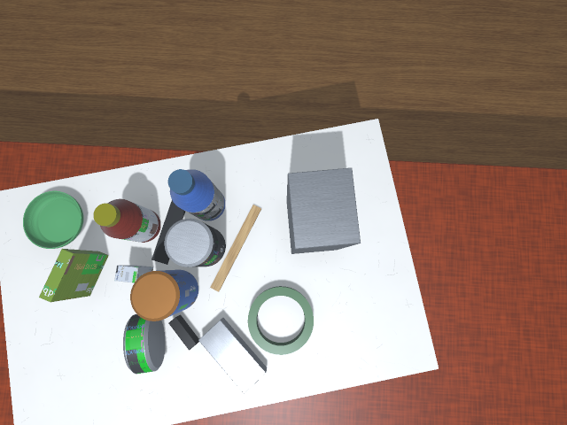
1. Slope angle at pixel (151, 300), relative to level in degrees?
0
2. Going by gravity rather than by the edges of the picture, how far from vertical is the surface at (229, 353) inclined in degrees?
90
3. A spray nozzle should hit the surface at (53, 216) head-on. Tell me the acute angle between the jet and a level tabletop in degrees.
90
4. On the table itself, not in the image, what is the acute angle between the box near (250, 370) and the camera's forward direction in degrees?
42
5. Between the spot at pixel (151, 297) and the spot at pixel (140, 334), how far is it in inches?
2.9
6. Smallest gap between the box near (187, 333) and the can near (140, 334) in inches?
0.6
